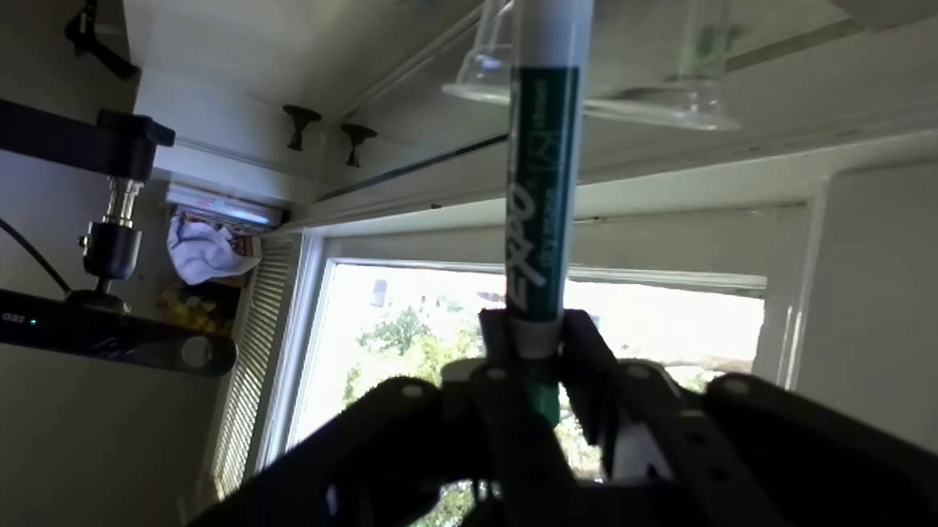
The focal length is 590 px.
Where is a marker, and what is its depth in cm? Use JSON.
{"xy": [554, 6], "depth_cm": 12.3}
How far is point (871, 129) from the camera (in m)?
0.270
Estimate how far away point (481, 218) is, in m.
0.691
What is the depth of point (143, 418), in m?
2.027
